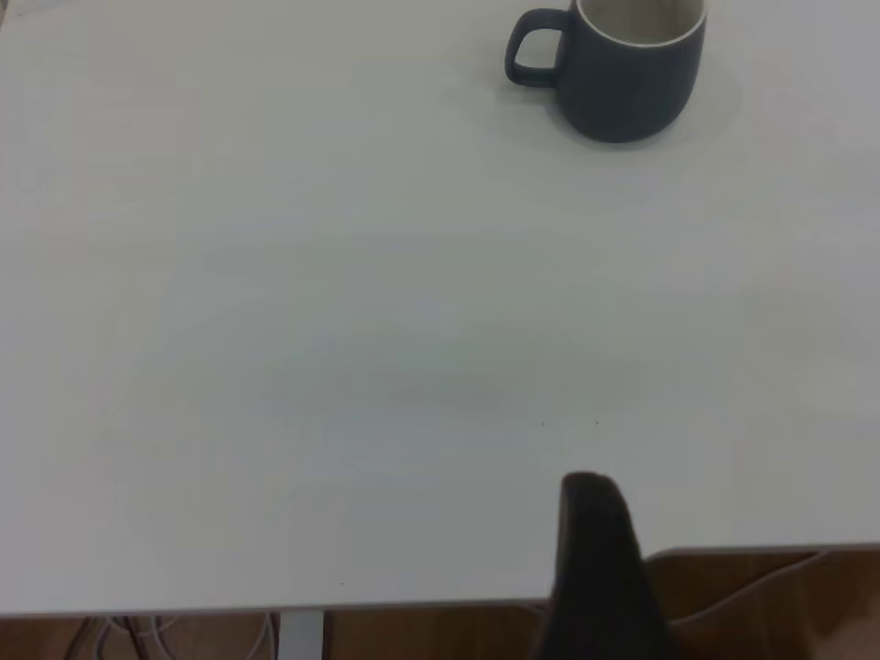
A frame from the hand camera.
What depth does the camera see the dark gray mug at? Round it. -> Approximately 50 cm.
